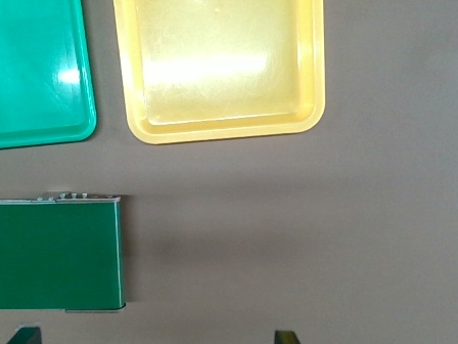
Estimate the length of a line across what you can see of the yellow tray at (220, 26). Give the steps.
Actual size ≈ 26.5 cm
Edges: (119, 46), (322, 42)
Size in pixels = √((322 − 119)² + (46 − 42)²) = 203 px
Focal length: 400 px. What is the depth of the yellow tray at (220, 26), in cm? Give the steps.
Distance from the camera = focal length × actual size / size in pixels = 400 × 26.5 / 203 = 52.2 cm
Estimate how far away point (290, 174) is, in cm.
56.7
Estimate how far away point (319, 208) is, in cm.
57.6
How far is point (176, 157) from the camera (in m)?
0.565
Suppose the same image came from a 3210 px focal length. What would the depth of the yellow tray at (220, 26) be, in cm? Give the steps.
Distance from the camera = focal length × actual size / size in pixels = 3210 × 26.5 / 203 = 419.0 cm
